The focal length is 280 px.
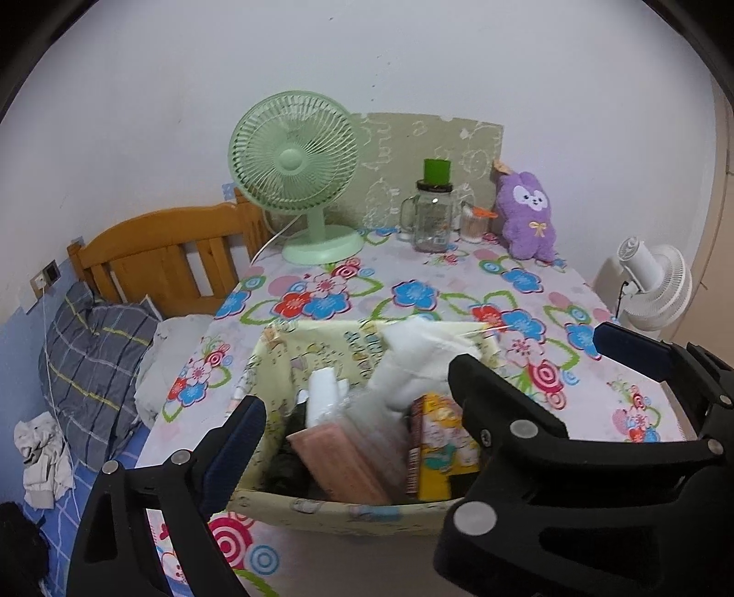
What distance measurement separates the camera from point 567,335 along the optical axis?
1.154ft

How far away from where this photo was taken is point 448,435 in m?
0.17

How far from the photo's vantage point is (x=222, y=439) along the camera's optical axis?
7.8cm

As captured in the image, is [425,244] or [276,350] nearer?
[276,350]

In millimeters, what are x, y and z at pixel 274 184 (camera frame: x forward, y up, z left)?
(389, 214, 149)

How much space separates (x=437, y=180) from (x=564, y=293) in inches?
12.68

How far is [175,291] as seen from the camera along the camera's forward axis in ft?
2.48

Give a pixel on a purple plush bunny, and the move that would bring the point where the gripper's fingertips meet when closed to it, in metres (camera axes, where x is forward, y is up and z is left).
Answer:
(528, 216), offset (0.377, 0.259, -0.340)

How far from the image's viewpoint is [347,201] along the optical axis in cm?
63.2

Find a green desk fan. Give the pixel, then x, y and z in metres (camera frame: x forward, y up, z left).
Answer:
(294, 170), at (0.374, 0.228, 0.114)

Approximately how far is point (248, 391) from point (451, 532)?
182mm

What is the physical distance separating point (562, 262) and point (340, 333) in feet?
1.91

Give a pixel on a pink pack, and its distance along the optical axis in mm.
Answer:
(340,459), 177 mm

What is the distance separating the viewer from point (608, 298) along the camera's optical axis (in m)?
0.75

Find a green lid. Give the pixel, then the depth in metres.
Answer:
(437,172), 0.464 metres

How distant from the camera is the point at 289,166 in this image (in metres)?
0.37

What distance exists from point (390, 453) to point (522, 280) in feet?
1.43

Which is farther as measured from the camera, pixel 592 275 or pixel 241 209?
pixel 592 275

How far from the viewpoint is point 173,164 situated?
0.53 m

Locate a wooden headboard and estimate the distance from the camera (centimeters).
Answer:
(161, 248), 65.5 centimeters

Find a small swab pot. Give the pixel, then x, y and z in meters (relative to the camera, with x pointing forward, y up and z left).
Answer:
(475, 225), at (0.574, 0.212, -0.236)

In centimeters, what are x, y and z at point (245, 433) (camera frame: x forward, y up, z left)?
(8.9, -4.0, 4.5)
